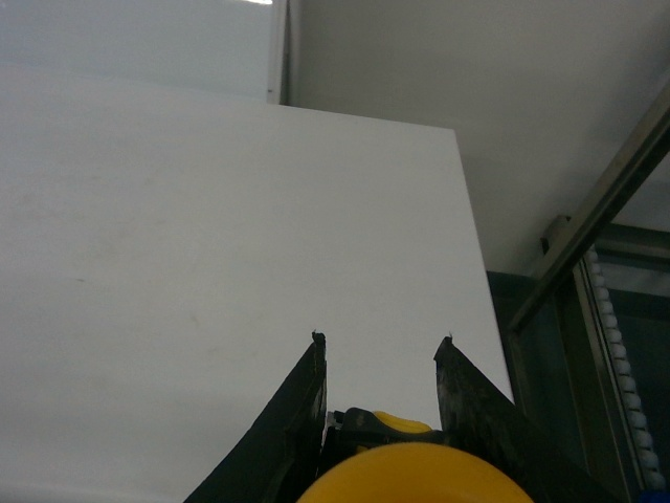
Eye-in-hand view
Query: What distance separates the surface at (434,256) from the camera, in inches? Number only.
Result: 16.6
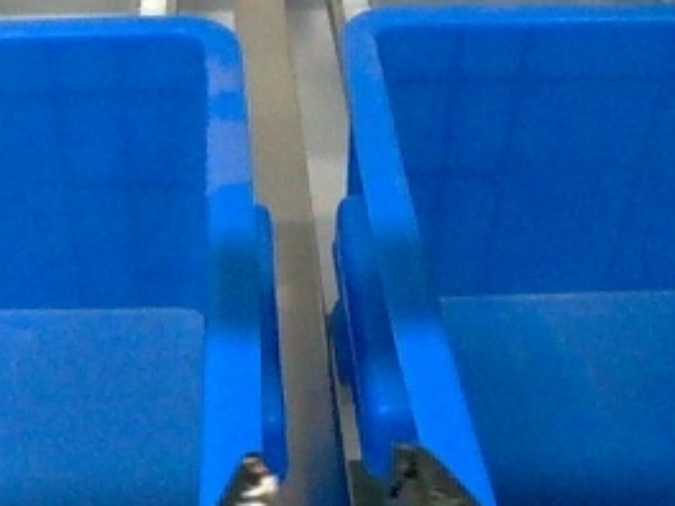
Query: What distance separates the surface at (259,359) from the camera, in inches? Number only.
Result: 11.0
